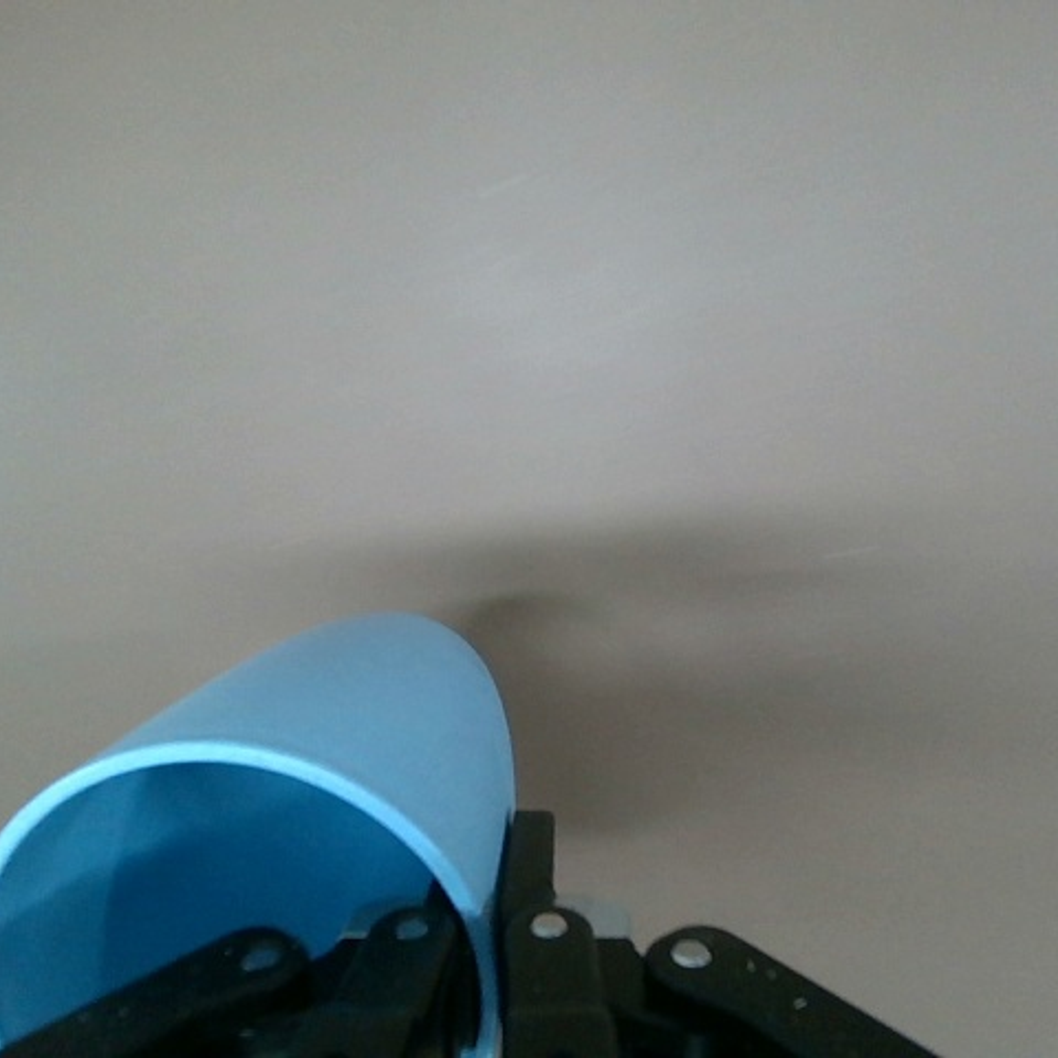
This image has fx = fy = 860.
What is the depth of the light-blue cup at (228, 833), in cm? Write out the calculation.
True size: about 7.3 cm
Edge pixels: (1, 833), (504, 835)
Apparent size = sqrt((504 - 1)^2 + (835 - 833)^2) = 503 px
Depth = focal length * true size / apparent size = 860 * 7.3 / 503 = 12.5 cm
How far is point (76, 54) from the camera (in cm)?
28.0
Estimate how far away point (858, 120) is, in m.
0.273
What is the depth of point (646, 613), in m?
0.304
